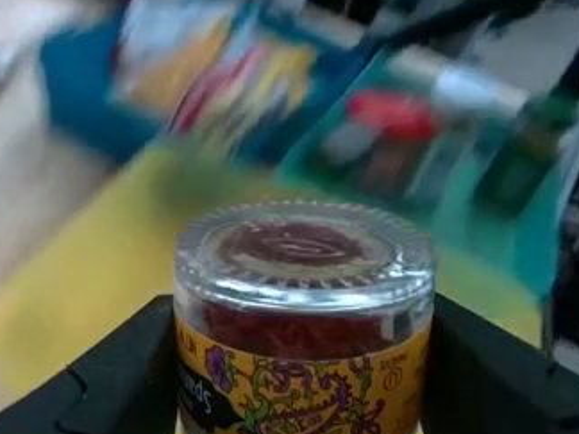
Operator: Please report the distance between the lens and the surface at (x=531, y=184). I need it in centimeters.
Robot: Its depth is about 49.7 cm.
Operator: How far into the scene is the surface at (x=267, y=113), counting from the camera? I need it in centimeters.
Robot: Looks like 41.5 cm.
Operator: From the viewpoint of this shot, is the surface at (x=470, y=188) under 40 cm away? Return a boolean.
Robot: False
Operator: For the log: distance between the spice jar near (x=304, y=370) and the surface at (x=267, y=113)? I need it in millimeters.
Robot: I'd say 351 mm.
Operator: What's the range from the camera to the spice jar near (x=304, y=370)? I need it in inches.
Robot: Maybe 3.0 in.
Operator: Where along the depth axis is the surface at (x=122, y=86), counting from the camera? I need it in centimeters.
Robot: It's about 41.0 cm away.
